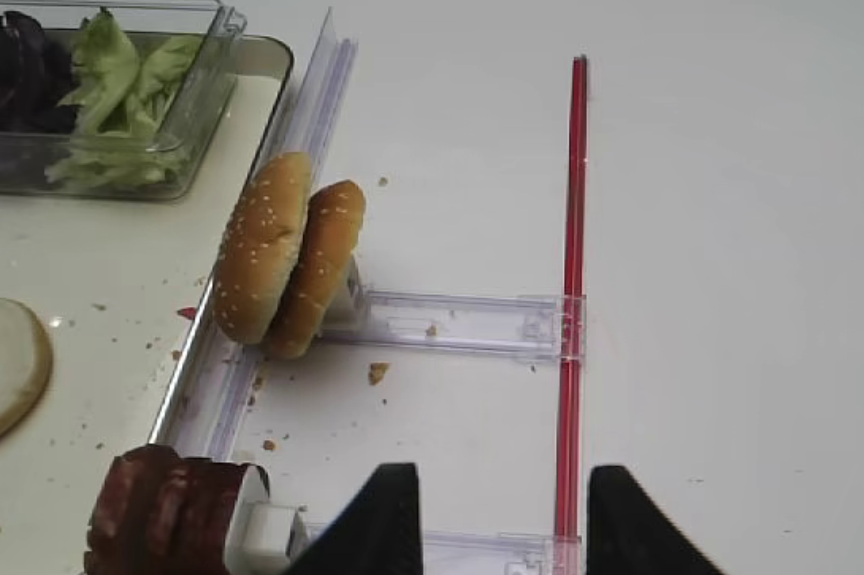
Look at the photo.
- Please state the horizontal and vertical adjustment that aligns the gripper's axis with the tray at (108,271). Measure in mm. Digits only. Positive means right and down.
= (-216, 63)
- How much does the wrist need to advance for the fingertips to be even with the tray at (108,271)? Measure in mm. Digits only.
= 309
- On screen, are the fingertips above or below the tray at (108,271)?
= below
